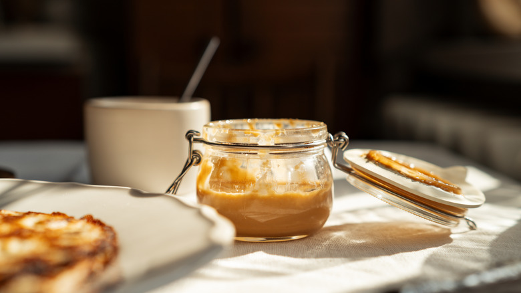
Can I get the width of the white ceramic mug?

8.5 cm

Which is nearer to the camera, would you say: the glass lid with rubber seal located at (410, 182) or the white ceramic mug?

The glass lid with rubber seal

